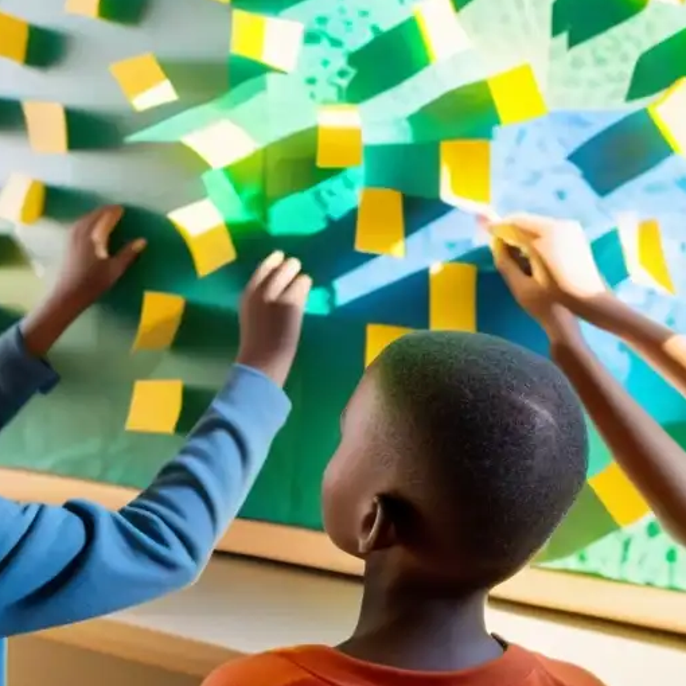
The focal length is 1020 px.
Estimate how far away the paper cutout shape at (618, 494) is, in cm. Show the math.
Endpoints: (600, 470), (637, 521)
Physical size ≈ 5.9 cm
Apparent size = √((637 - 600)² + (521 - 470)²) = 63 px
Distance from the camera = focal length · physical size / apparent size = 1020 · 5.9 / 63 = 95.5 cm
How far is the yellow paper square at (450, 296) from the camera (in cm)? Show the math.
Endpoints: (452, 262), (452, 330)
Physical size ≈ 6.8 cm
Apparent size = 330 - 262 = 68 px
Distance from the camera = focal length · physical size / apparent size = 1020 · 6.8 / 68 = 102.0 cm
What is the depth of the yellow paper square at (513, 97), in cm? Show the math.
Endpoints: (508, 69), (526, 120)
Physical size ≈ 5.3 cm
Apparent size = √((526 - 508)² + (120 - 69)²) = 54 px
Distance from the camera = focal length · physical size / apparent size = 1020 · 5.3 / 54 = 100.1 cm
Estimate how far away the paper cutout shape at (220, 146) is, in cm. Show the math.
Endpoints: (181, 140), (258, 144)
Physical size ≈ 8.3 cm
Apparent size = √((258 - 181)² + (144 - 140)²) = 77 px
Distance from the camera = focal length · physical size / apparent size = 1020 · 8.3 / 77 = 109.9 cm
